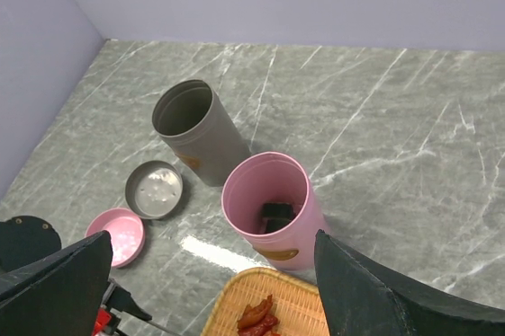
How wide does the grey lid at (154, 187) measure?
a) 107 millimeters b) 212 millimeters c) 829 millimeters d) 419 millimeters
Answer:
a
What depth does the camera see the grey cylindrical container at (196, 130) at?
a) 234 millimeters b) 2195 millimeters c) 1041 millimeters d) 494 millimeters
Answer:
d
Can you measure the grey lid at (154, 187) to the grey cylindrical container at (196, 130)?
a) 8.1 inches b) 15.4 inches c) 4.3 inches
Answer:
a
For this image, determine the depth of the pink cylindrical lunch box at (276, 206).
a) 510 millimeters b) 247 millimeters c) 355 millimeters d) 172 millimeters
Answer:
a
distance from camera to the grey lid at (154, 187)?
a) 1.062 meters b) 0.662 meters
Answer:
b
